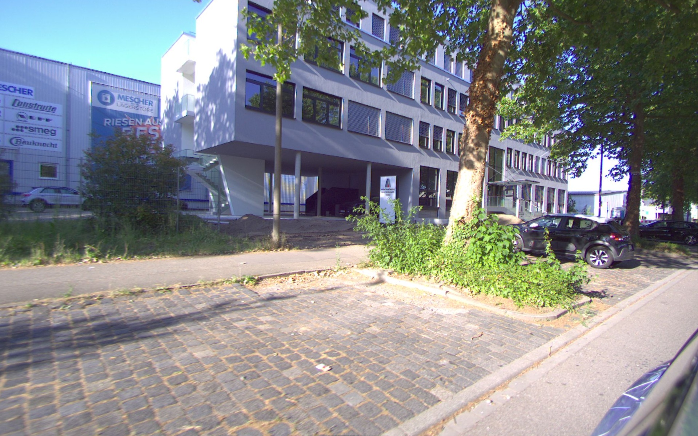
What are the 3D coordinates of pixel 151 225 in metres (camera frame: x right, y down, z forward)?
(-6.12, 0.35, 11.43)

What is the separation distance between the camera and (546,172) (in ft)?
141

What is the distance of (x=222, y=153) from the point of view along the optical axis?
23.1 m

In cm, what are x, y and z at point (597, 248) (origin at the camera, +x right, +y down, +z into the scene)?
(741, 97, 1057)

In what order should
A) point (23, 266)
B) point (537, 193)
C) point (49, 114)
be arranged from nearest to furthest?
point (23, 266) → point (49, 114) → point (537, 193)

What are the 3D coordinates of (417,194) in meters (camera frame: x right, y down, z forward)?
(5.56, -1.38, 27.26)

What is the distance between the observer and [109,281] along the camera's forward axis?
564cm

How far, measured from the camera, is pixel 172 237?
995cm

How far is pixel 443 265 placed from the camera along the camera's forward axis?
21.8 ft

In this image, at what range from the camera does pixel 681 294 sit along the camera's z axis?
700 cm

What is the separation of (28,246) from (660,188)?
2125 inches

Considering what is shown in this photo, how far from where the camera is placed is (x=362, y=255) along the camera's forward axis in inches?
375

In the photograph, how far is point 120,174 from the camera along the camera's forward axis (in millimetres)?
10801

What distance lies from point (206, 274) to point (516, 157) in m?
38.0

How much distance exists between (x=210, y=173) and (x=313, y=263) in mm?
20226

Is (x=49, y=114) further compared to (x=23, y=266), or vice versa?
(x=49, y=114)

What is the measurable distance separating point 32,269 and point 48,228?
2.13m

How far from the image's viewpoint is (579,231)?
10.9m

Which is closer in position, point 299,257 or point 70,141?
point 299,257

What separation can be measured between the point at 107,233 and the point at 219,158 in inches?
543

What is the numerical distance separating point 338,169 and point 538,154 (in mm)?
25097

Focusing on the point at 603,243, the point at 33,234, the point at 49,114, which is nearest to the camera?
the point at 33,234

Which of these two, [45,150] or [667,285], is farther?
[45,150]
